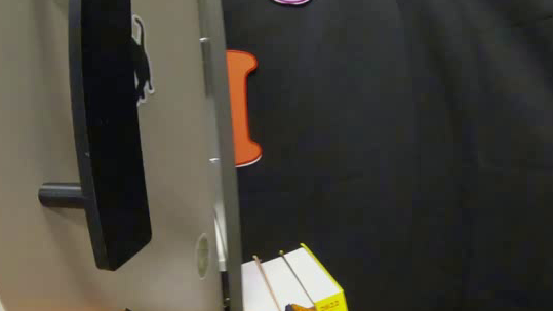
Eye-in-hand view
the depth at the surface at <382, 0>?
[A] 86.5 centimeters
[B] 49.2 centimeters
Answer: [A] 86.5 centimeters
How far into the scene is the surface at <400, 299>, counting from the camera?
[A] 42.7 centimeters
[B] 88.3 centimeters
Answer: [B] 88.3 centimeters
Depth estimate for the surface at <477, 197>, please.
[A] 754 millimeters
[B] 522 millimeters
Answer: [A] 754 millimeters
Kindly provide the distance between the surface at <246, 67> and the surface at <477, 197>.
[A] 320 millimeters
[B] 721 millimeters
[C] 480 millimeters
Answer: [B] 721 millimeters
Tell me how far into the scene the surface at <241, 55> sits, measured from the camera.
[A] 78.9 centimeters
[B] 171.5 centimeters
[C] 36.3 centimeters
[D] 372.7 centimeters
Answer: [A] 78.9 centimeters
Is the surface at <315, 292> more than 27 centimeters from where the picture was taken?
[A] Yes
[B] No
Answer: [A] Yes
